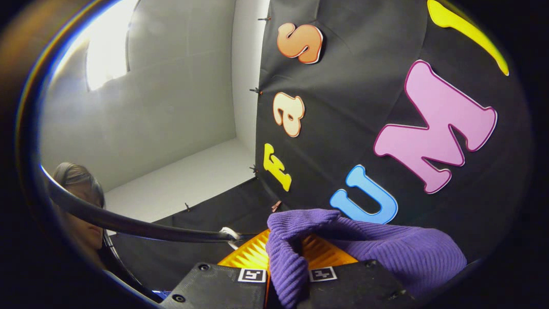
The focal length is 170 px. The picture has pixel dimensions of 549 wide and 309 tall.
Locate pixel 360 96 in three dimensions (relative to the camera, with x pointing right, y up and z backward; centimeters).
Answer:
(25.5, 19.6, -41.7)

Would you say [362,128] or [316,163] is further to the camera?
[316,163]

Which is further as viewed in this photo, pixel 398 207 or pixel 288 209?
pixel 288 209

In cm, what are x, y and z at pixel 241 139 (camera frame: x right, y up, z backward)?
(-49.9, 25.8, -243.0)

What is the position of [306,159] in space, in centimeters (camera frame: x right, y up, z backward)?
(15.0, -2.5, -75.8)

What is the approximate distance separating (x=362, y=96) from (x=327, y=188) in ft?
1.52

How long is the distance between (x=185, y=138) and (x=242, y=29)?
1.76 m

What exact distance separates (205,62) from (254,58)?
71.0 cm

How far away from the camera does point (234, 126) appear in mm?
2489

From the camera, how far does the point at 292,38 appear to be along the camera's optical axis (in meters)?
0.52

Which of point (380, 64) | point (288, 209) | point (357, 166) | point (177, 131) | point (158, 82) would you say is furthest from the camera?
point (177, 131)

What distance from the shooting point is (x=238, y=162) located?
88.16 inches

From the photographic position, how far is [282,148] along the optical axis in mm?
912

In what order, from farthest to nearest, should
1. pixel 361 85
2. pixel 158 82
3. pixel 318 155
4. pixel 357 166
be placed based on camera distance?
1. pixel 158 82
2. pixel 318 155
3. pixel 357 166
4. pixel 361 85

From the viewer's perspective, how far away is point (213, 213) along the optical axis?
1163 mm

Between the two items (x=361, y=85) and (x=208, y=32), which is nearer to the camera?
(x=361, y=85)

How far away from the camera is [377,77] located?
13.53 inches

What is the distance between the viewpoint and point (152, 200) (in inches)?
65.04

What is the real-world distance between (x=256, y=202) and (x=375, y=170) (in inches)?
38.50

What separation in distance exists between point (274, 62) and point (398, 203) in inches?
33.81

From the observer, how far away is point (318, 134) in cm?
63.4

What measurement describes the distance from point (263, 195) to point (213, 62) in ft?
5.88

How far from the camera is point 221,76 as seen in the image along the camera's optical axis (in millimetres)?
1817
